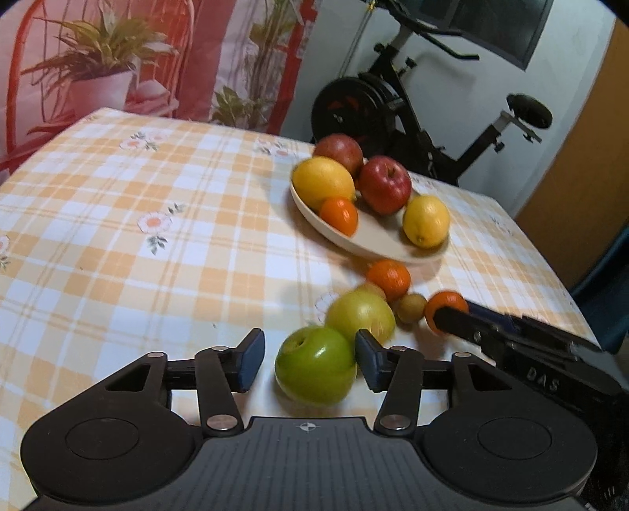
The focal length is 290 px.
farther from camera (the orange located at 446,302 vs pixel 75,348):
orange located at 446,302
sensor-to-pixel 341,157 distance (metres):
0.309
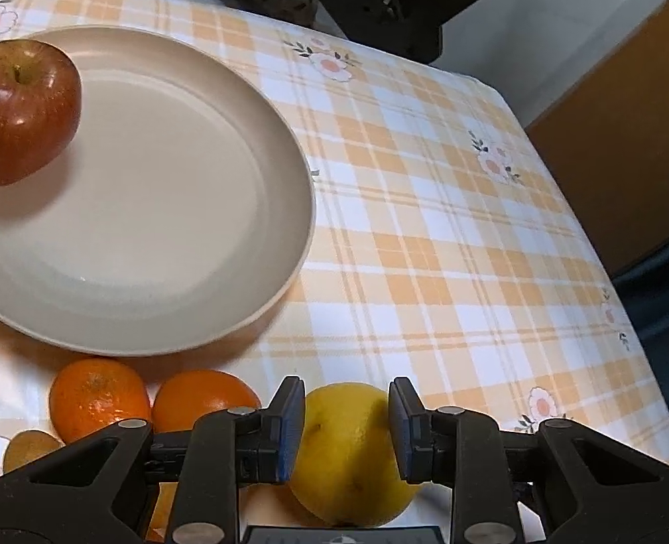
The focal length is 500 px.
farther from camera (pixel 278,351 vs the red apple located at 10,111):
pixel 278,351
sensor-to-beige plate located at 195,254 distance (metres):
0.225
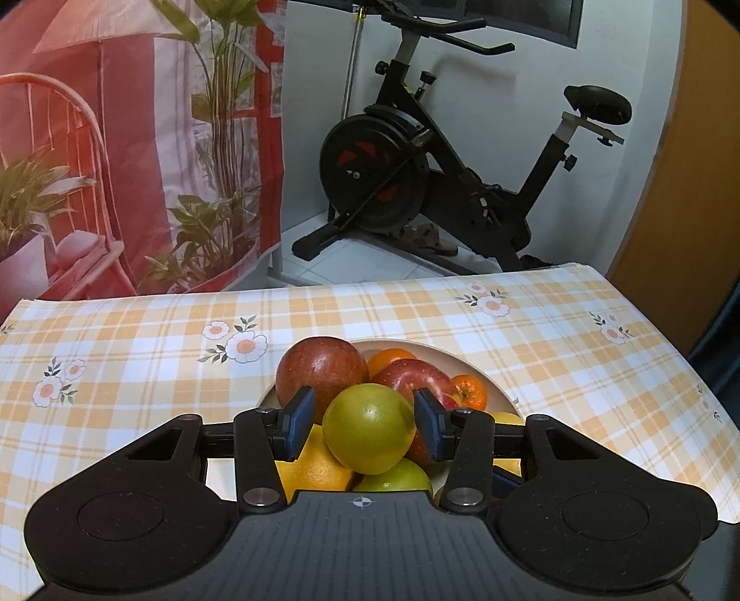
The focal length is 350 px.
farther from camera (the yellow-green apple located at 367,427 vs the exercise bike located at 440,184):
exercise bike
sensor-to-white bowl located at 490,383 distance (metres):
0.254
